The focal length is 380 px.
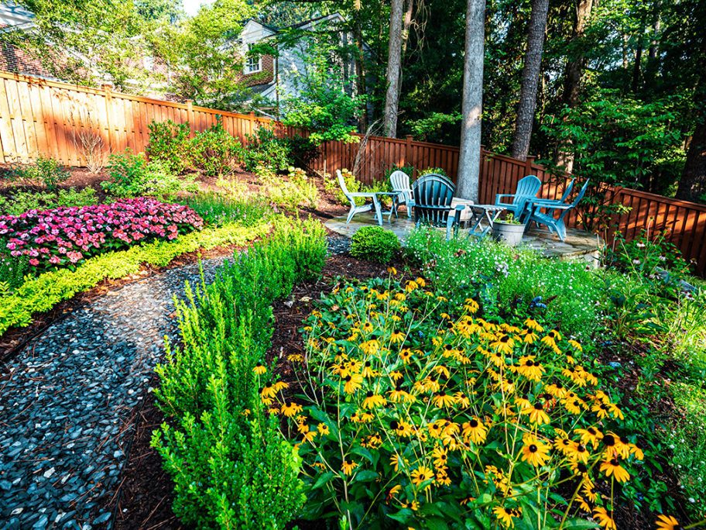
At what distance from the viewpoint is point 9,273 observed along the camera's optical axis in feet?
9.53

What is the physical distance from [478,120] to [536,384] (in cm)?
686

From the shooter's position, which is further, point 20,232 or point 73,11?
point 73,11

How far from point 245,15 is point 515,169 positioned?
12.4 m

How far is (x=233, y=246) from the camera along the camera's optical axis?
15.1 feet

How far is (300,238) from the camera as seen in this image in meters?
3.63

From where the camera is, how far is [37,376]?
2.27 m

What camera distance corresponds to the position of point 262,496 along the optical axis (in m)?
1.25

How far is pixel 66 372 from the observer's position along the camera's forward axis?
91.0 inches

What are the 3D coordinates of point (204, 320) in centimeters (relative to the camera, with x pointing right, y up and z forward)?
(-96, -36, 241)

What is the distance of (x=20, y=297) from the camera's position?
2.74 m

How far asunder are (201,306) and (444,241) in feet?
8.45

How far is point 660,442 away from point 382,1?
1555 cm

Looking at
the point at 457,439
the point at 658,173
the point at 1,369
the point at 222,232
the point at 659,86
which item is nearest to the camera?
the point at 457,439

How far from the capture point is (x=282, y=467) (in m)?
1.29

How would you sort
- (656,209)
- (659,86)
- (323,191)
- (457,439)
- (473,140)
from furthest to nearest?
(659,86)
(323,191)
(473,140)
(656,209)
(457,439)

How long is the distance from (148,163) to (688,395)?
8.71 meters

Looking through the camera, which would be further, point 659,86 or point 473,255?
point 659,86

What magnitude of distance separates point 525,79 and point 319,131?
5140 mm

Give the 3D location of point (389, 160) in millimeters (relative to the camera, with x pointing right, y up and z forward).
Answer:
(954, 2713, 9830)

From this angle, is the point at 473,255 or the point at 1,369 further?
the point at 473,255

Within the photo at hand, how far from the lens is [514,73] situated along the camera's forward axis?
45.8ft

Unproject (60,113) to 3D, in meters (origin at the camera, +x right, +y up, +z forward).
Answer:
(-6.14, 3.18, 7.81)
